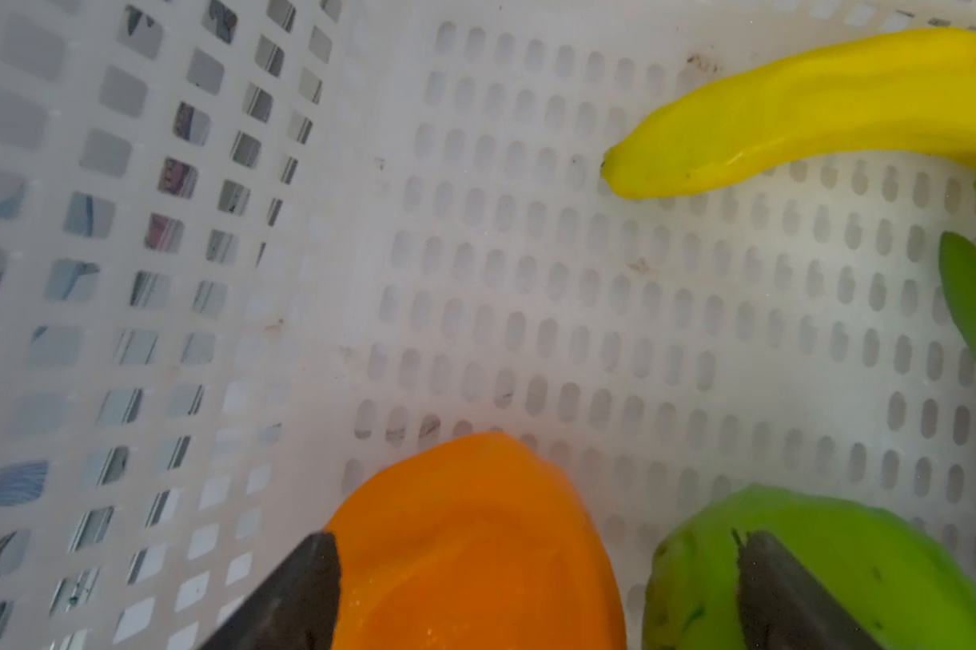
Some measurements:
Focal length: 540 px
[request] Left or right of the claw is the yellow fruit at [950, 93]?
[reply] The answer is right.
[request] Please report the left/right offset of the green fruit at [891, 576] from the gripper.
[reply] Close to 6.1 centimeters to the right.
[request] How far in front of the tool tip does the yellow fruit at [950, 93] sit along the gripper's axis, ignoring sideways offset?
[reply] Still 7.2 centimeters.
